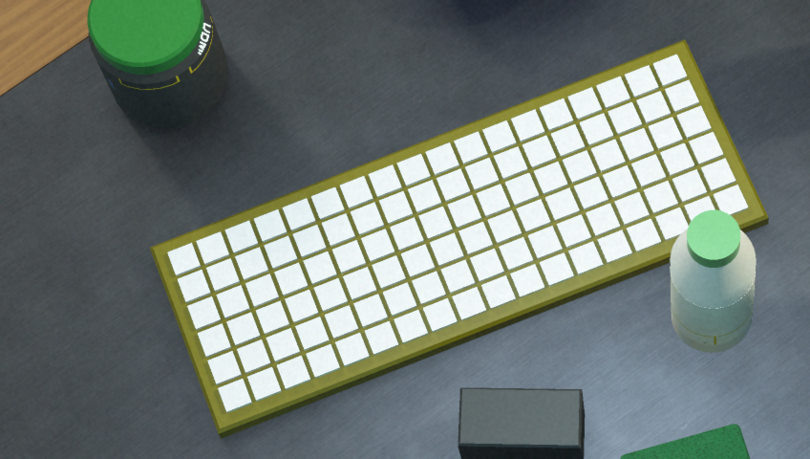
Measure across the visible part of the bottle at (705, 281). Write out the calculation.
Real size ≈ 4.7 cm
Opposite edges: (671, 281), (754, 281)
Size in the image = 754 − 671 = 83 px
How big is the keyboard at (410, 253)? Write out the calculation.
Real size ≈ 35.7 cm
Opposite edges: (185, 342), (727, 130)
Size in the image = √((727 − 185)² + (342 − 130)²) = 582 px
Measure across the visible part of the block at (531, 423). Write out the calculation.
Real size ≈ 7.3 cm
Opposite edges: (458, 423), (584, 423)
Size in the image = 584 − 458 = 126 px
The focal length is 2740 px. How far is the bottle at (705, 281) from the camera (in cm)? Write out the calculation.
Distance = focal length × real size / size in the image = 2740 × 4.7 / 83 = 155.2 cm
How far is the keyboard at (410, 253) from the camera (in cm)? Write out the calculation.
Distance = focal length × real size / size in the image = 2740 × 35.7 / 582 = 168.1 cm
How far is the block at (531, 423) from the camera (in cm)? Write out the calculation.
Distance = focal length × real size / size in the image = 2740 × 7.3 / 126 = 158.7 cm
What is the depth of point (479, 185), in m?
1.687
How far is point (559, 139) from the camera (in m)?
1.693
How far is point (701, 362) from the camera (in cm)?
165.0
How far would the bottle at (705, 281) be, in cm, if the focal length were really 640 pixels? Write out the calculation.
Distance = focal length × real size / size in the image = 640 × 4.7 / 83 = 36.2 cm
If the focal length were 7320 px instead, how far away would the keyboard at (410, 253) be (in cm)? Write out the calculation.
Distance = focal length × real size / size in the image = 7320 × 35.7 / 582 = 449.0 cm
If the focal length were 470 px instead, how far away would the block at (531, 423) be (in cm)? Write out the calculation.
Distance = focal length × real size / size in the image = 470 × 7.3 / 126 = 27.2 cm
